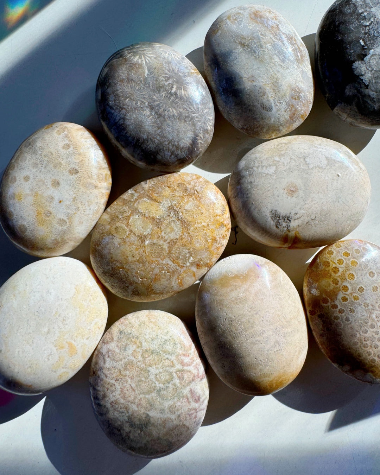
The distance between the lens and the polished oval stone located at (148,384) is 0.227m.
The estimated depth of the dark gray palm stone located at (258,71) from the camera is 0.228m.
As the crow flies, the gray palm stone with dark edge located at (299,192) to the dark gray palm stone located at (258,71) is 0.054m.
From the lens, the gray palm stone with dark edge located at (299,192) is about 0.225m away.
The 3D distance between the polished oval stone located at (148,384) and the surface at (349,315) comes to 0.089m.
